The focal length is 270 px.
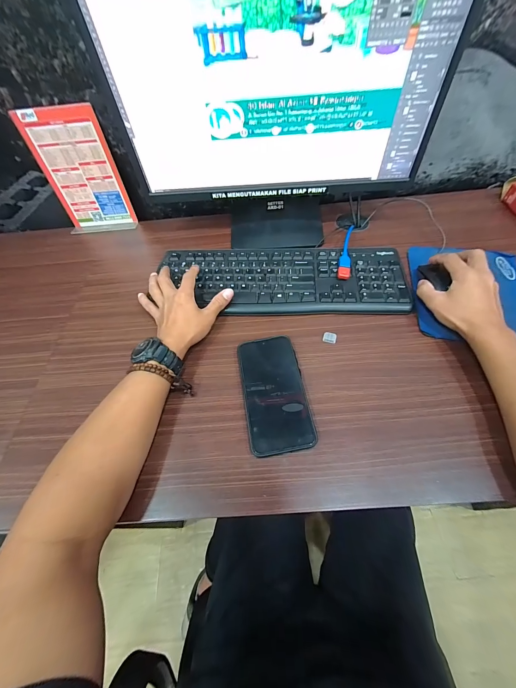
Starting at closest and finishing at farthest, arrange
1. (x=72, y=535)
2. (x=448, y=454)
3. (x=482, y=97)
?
1. (x=72, y=535)
2. (x=448, y=454)
3. (x=482, y=97)

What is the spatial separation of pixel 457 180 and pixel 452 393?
0.563 m

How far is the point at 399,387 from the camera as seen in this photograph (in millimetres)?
356

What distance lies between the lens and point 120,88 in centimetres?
39.1

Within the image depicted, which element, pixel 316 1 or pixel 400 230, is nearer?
pixel 316 1

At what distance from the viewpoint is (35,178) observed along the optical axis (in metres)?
0.576

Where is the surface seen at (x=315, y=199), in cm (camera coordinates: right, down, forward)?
(13.8, -34.6, 63.4)

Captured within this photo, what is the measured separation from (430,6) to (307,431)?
0.541 meters

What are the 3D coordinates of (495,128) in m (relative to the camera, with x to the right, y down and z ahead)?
(0.483, -0.437, 0.538)

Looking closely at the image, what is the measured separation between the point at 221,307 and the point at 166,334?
0.099 metres

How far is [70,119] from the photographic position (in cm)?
48.9

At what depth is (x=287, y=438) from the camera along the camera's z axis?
0.319m

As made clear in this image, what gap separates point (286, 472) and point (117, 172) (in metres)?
0.659

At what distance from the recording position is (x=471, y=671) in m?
0.740

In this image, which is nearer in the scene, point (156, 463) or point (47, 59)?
point (156, 463)

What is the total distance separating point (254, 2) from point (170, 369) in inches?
18.28

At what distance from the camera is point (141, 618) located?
80.7 centimetres

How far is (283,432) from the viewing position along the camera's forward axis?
322 mm

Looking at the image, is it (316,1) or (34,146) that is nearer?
(316,1)

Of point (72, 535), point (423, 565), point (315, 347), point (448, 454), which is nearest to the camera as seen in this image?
point (72, 535)

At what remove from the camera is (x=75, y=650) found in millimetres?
192

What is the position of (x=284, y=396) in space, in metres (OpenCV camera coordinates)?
(0.034, 0.067, 0.341)

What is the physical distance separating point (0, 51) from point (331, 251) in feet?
2.045
